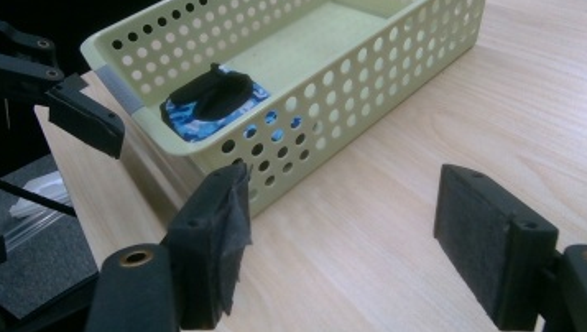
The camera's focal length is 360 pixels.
**Question:** Does the glove seen at x=212, y=101 appear closer to the camera than the basket seen at x=357, y=101 in this picture?
**Answer:** No

**Question:** Which has the lower depth value, the spot at x=306, y=119 or the spot at x=402, y=125? Reply in plain English.
**Answer:** When the spot at x=306, y=119 and the spot at x=402, y=125 are compared by distance to the camera, the closer is the spot at x=306, y=119.

**Question:** How far off is the spot at x=143, y=202 from whoever took this picture, in inches? Reply in plain English.
**Answer:** Seen from the camera, the spot at x=143, y=202 lies at a depth of 11.2 inches.

**Question:** What is the Euclidean distance between the basket seen at x=357, y=101 and the glove seen at x=212, y=101, in inches? Reply in plain English.
**Answer:** The distance from the basket seen at x=357, y=101 to the glove seen at x=212, y=101 is 4.5 inches.

**Question:** What's the distance to the spot at x=240, y=46 from the camera position, in inches? Reply in plain English.
**Answer:** Seen from the camera, the spot at x=240, y=46 lies at a depth of 15.5 inches.

**Question:** The spot at x=461, y=186 and the spot at x=35, y=186: which one is nearer to the camera? Reply in plain English.
**Answer:** Of the spot at x=461, y=186 and the spot at x=35, y=186, the camera is closer to the spot at x=461, y=186.

**Question:** Please tell me the depth of the spot at x=260, y=89 as seen from the camera. Use inches. Reply in plain English.
**Answer:** Seen from the camera, the spot at x=260, y=89 lies at a depth of 11.7 inches.

